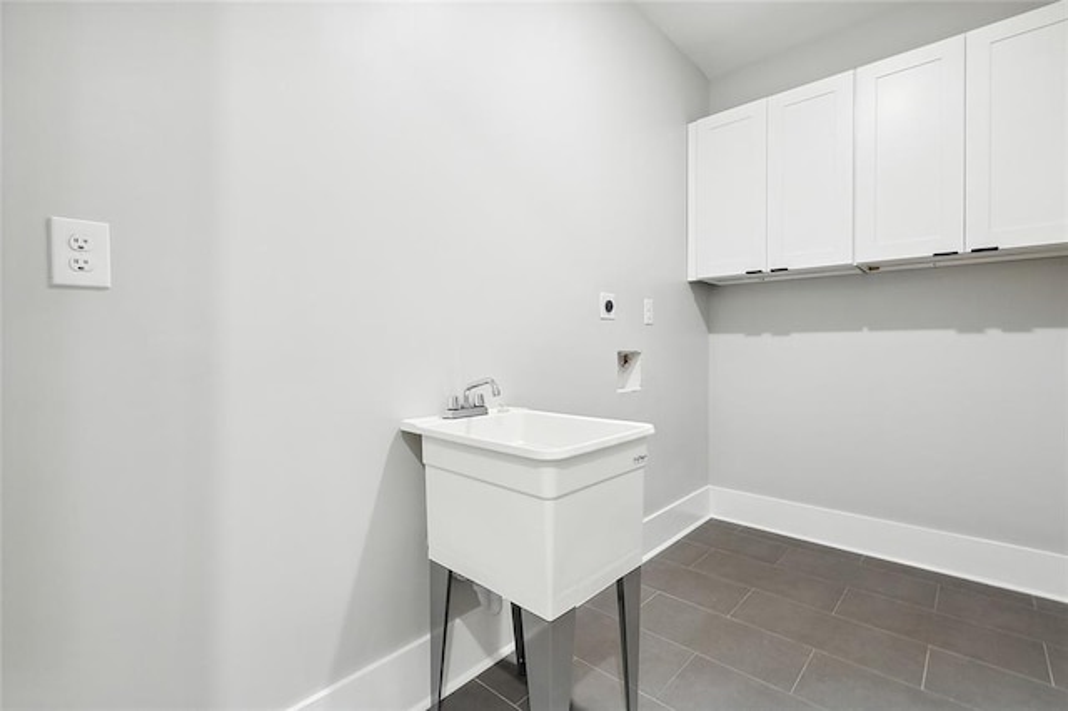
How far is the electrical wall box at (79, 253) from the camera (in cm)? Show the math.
Endpoints: (80, 219), (80, 288)
True size ≈ 12.6 cm
Apparent size = 288 − 219 = 69 px
Focal length ≈ 470 px
Depth = focal length × true size ÷ apparent size = 470 × 12.6 ÷ 69 = 85.8 cm
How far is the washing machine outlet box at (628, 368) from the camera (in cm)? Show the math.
Endpoints: (628, 350), (628, 392)
True size ≈ 20.9 cm
Apparent size = 392 − 350 = 42 px
Depth = focal length × true size ÷ apparent size = 470 × 20.9 ÷ 42 = 233.9 cm
